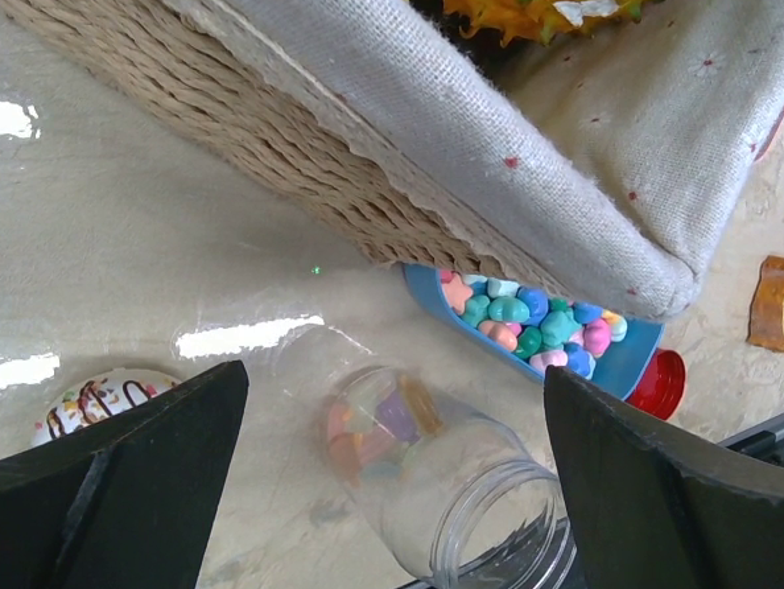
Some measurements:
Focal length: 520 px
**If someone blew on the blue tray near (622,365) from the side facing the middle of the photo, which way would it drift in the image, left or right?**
right

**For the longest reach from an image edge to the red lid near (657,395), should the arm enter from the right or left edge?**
left

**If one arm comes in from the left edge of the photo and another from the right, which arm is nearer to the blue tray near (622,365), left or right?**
right

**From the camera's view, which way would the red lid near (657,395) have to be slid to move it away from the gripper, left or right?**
right

